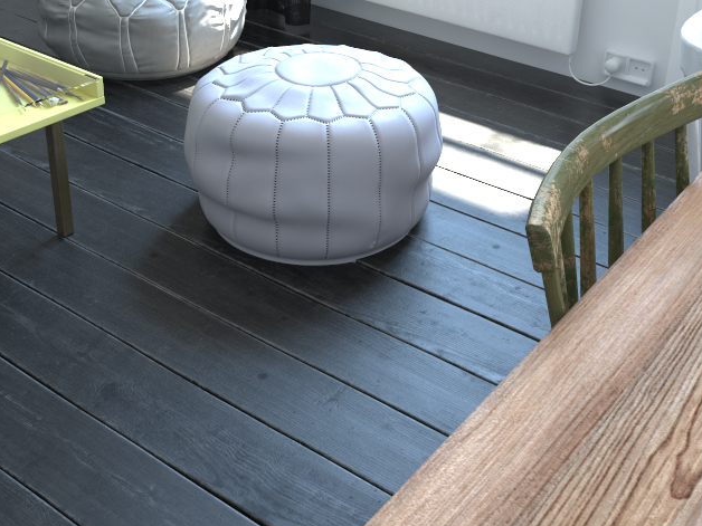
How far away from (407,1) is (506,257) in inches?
57.4

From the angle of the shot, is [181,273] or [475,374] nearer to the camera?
[475,374]

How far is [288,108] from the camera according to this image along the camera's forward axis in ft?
7.03

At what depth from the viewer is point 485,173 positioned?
2673 millimetres

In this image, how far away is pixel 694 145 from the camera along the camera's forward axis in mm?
1343

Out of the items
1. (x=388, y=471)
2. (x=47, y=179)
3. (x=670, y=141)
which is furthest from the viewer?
(x=670, y=141)

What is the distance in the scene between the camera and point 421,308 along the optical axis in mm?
2150

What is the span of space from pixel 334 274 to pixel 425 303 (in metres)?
0.23

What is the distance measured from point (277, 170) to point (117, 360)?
499 millimetres

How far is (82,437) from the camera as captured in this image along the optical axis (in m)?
1.82

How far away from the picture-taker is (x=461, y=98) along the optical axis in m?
3.10

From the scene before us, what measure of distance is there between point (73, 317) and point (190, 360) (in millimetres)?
292

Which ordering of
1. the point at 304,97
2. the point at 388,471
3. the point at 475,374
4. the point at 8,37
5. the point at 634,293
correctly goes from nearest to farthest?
the point at 634,293, the point at 388,471, the point at 475,374, the point at 304,97, the point at 8,37

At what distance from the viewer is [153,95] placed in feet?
10.0

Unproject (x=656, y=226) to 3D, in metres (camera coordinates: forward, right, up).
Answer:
(1.06, 0.33, 0.04)

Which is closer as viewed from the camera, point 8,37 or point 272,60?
point 272,60

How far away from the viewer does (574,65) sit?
325 cm

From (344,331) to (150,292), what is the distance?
441 millimetres

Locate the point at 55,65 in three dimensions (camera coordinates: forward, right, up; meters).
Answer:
(11.17, -3.35, 2.24)

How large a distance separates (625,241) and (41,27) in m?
1.98

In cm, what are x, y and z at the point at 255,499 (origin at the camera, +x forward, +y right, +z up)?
(170, -15, -38)

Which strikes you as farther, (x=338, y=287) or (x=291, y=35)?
(x=291, y=35)

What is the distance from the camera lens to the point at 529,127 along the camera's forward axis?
2926 mm
